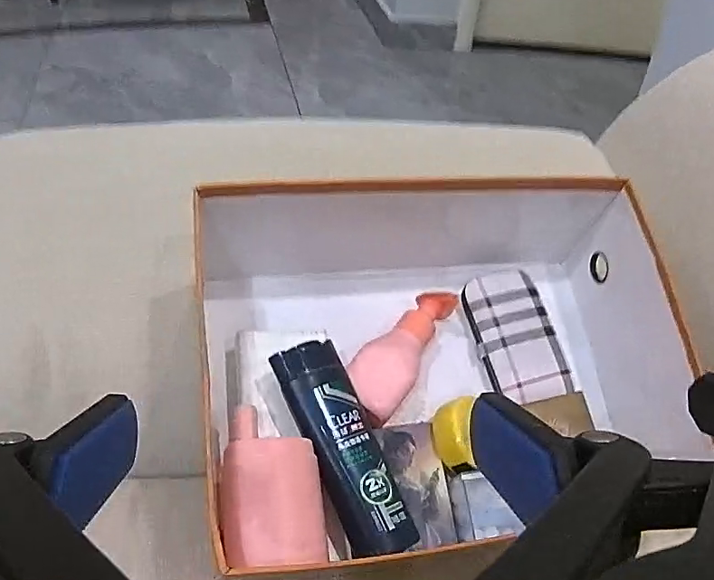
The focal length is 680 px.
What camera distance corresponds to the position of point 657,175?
1.869 ft

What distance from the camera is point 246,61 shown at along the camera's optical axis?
1.69 meters

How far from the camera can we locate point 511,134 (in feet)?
1.97

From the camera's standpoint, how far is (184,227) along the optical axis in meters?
0.47

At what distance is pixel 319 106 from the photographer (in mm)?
1563

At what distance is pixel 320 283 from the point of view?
1.513 feet

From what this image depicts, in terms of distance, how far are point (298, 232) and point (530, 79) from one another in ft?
5.34

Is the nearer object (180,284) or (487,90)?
(180,284)

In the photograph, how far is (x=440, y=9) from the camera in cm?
182.4

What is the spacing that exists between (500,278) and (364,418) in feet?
0.53

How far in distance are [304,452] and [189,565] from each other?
0.11 m

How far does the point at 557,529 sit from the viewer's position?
76 millimetres

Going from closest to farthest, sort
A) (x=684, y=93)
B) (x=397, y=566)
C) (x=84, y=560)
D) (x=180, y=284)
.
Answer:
(x=84, y=560) → (x=397, y=566) → (x=180, y=284) → (x=684, y=93)

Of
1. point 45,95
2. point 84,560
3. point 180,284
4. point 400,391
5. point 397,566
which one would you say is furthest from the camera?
point 45,95

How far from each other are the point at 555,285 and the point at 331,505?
24.9 centimetres

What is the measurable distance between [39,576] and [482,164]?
541mm

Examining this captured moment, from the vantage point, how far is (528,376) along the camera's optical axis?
43.4cm

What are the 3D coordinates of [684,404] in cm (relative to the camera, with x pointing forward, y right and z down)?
(37.7, 20.1, 7.1)

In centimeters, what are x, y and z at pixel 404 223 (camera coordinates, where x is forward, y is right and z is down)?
(42.4, 3.0, -4.1)

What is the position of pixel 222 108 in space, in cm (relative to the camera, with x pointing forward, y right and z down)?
(150.4, -30.9, -41.8)

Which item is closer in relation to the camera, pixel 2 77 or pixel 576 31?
pixel 2 77

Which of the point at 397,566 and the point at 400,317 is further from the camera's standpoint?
the point at 400,317

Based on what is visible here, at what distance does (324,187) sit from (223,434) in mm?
155
